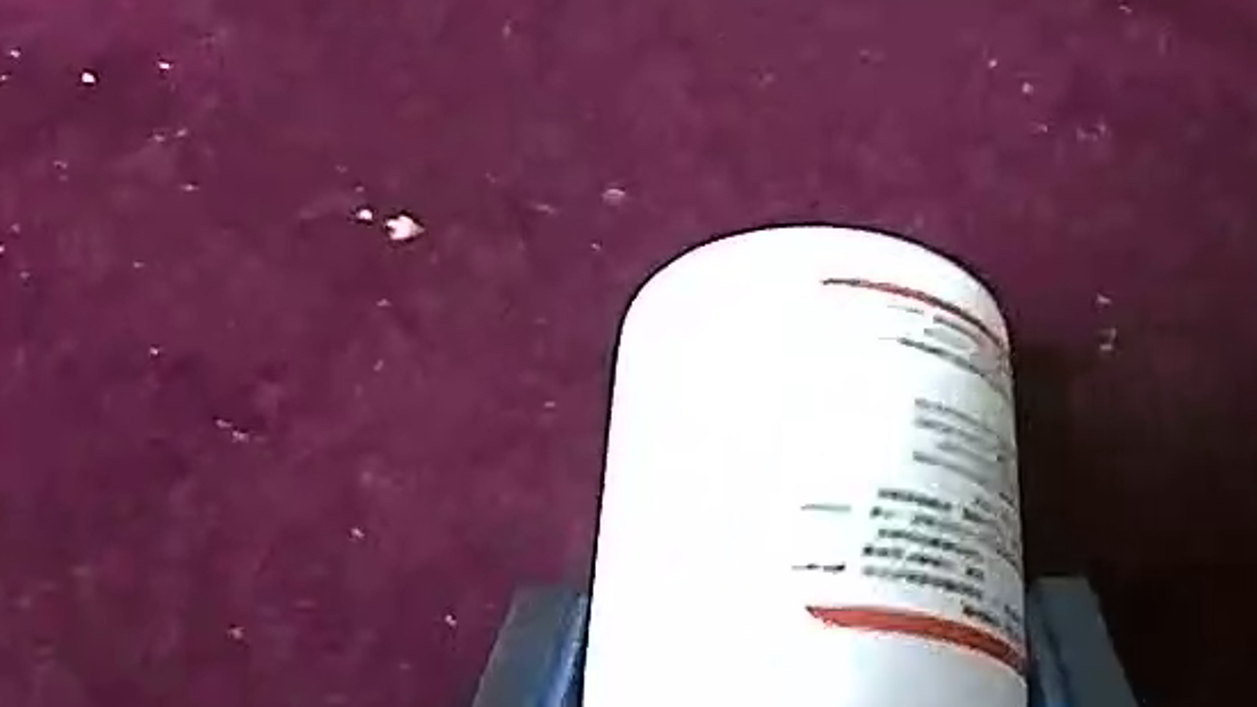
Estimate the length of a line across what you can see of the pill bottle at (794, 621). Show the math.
Actual size ≈ 3.3 cm
Endpoints: (588, 611), (1026, 634)
Size in pixels = sqrt((1026 - 588)^2 + (634 - 611)^2) = 439 px
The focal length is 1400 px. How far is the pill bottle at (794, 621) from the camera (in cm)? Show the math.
Depth = focal length * actual size / size in pixels = 1400 * 3.3 / 439 = 10.5 cm
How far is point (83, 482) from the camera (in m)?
0.145
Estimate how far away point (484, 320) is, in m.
0.153
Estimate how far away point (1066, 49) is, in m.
0.167
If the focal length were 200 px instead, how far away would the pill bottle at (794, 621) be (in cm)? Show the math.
Depth = focal length * actual size / size in pixels = 200 * 3.3 / 439 = 1.5 cm
